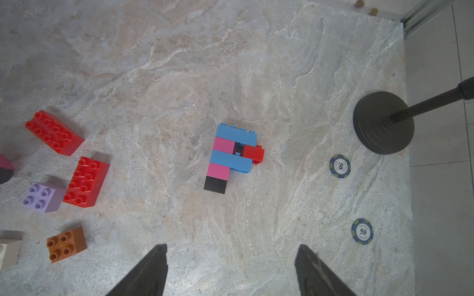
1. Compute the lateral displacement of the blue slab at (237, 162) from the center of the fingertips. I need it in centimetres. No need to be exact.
1 centimetre to the right
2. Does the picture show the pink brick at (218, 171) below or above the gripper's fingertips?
above
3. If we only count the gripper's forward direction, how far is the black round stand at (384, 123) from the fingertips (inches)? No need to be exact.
approx. 9 inches
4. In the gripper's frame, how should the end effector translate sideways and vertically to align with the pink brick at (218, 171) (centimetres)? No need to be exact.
2 centimetres to the left; 4 centimetres down
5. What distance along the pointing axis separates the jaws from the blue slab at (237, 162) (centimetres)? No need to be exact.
approx. 16 centimetres
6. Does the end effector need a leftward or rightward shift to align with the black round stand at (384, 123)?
right
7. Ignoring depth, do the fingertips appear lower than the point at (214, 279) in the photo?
no
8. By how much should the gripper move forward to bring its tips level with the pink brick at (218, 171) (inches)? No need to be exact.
approx. 6 inches
